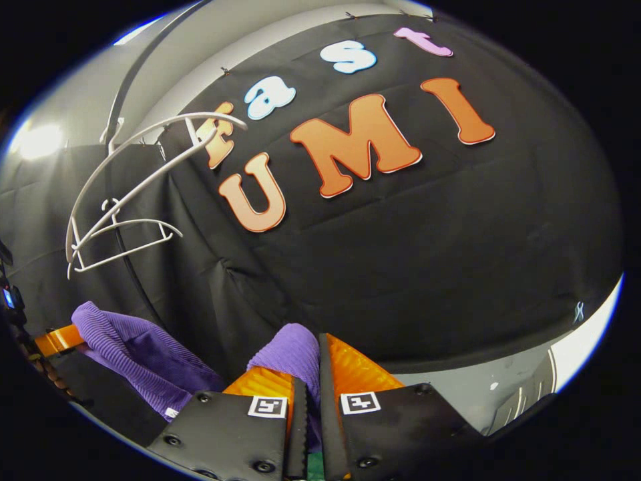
Operator: The purple garment at (288, 354) vs the point at (380, 274), which is nearer the lens? Answer in a sentence.
Robot: The purple garment at (288, 354) is closer.
Operator: How much distance separates the camera from the point at (244, 213)? No need to be exact. Tell me briefly.
Robot: Depth: 0.85 m.
Operator: Report the depth value at the point at (365, 263). No need to be exact. Answer in a sentence.
Robot: The camera is 0.75 m from the point at (365, 263).
Operator: Pick the farther one: the point at (310, 250) or the point at (361, 203). Answer in a sentence.
Robot: The point at (310, 250) is further.
Operator: Guess how far the point at (332, 209) is from the lens. No need to be exact. Answer in a sentence.
Robot: I'd estimate 0.72 m.
